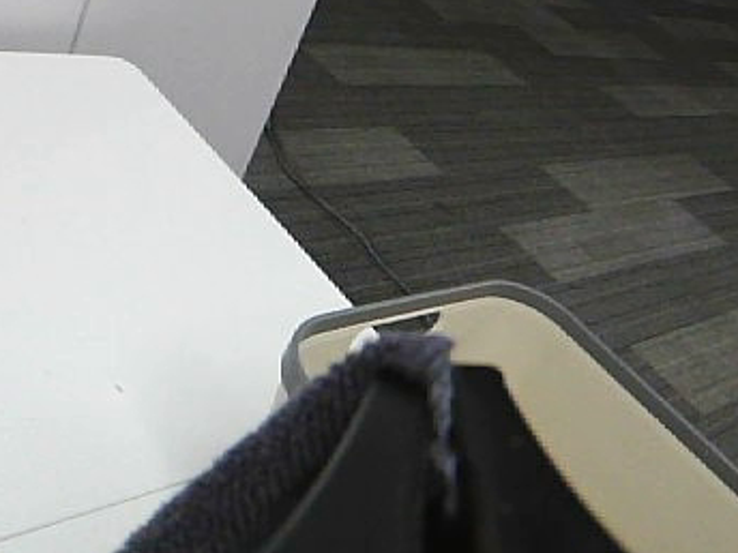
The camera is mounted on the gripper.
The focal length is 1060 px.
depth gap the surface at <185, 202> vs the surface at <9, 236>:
0.15 m.
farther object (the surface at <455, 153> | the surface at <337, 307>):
The surface at <455, 153>.
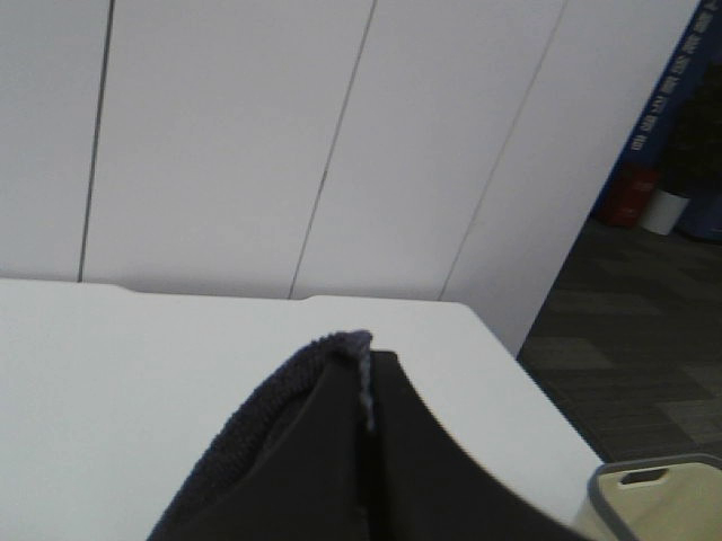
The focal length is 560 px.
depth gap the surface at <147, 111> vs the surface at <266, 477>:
0.87 m.
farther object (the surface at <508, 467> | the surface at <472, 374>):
The surface at <472, 374>.
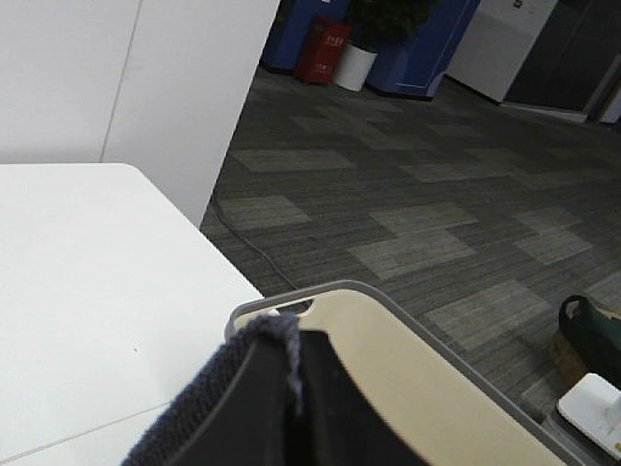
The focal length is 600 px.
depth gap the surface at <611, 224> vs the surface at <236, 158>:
1.53 m.
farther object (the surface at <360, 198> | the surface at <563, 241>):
The surface at <563, 241>.
